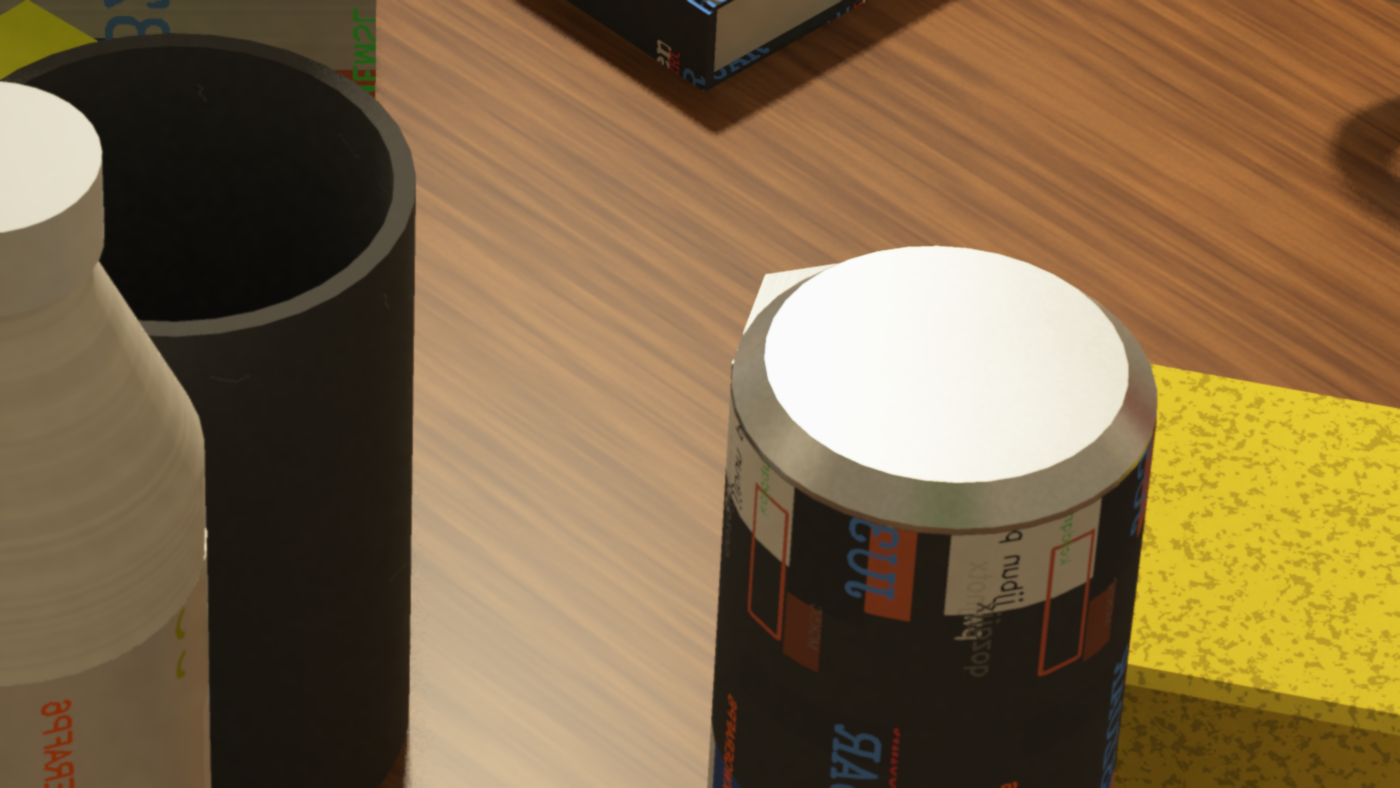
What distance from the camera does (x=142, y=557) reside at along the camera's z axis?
0.741 meters

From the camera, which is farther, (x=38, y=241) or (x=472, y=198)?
(x=472, y=198)

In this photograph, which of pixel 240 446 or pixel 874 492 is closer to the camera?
pixel 874 492

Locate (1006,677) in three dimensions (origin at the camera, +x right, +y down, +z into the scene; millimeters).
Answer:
(38, 35, 735)

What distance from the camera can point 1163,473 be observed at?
862 millimetres

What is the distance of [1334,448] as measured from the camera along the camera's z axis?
868mm

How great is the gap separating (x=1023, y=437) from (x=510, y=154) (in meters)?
0.267

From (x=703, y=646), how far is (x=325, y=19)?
5.41 inches

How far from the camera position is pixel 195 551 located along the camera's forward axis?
0.755 meters

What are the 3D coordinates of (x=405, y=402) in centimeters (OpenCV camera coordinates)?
(-4.1, 0.1, 82.7)

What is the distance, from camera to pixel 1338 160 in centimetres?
98.6

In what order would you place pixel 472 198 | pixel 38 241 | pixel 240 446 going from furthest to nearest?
1. pixel 472 198
2. pixel 240 446
3. pixel 38 241

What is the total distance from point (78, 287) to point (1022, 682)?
12.6 centimetres

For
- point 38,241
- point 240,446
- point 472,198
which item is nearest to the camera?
point 38,241

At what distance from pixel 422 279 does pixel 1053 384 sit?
0.782ft

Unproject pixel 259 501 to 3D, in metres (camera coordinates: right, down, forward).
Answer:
(-0.060, 0.015, 0.809)

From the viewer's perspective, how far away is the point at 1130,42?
100.8 cm

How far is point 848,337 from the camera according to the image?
737 mm

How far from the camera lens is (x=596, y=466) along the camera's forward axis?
3.018 ft

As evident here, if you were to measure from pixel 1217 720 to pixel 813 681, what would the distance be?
0.109 m

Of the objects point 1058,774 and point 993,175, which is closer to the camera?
point 1058,774

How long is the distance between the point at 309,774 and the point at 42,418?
13.3 centimetres

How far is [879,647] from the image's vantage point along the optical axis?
0.731m
